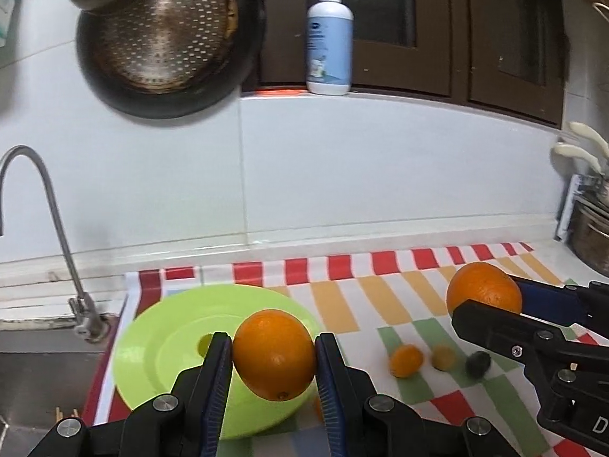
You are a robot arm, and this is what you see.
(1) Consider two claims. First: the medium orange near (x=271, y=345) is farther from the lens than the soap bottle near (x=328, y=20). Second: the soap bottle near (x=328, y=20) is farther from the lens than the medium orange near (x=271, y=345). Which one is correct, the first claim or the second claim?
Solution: the second claim
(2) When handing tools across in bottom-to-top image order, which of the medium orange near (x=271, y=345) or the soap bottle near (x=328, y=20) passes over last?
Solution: the soap bottle
